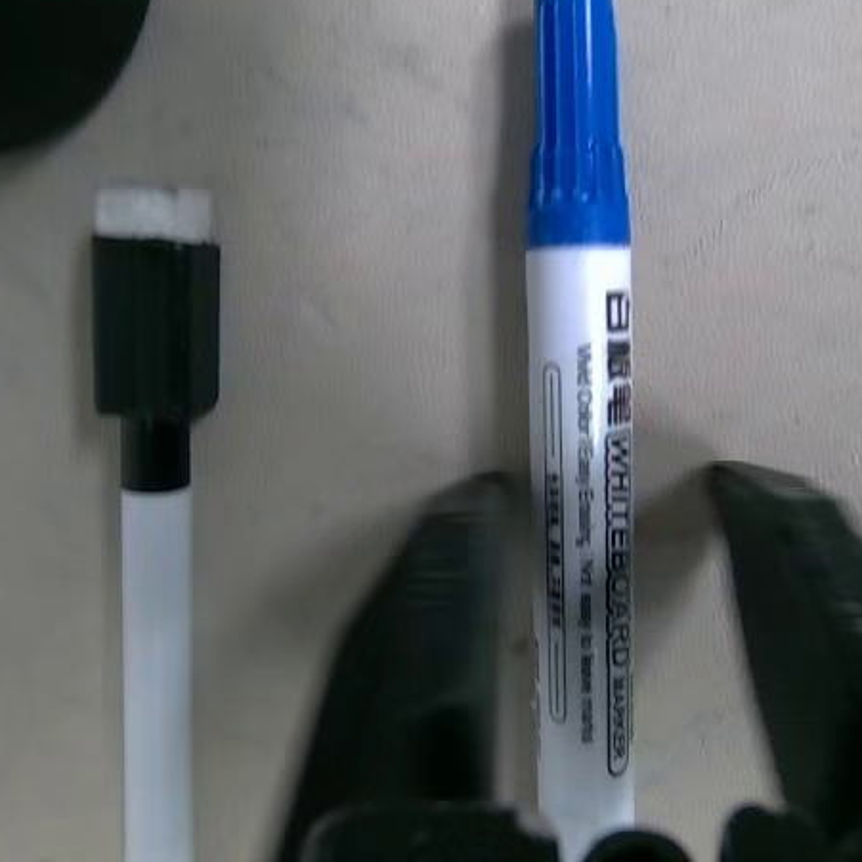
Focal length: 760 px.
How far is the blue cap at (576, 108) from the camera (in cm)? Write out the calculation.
True size ≈ 1.0 cm
Opposite edges: (538, 108), (618, 108)
Apparent size = 618 - 538 = 80 px
Distance = focal length * true size / apparent size = 760 * 1.0 / 80 = 9.5 cm
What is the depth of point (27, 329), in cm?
10.5
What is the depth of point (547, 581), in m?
0.100
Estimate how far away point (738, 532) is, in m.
0.099
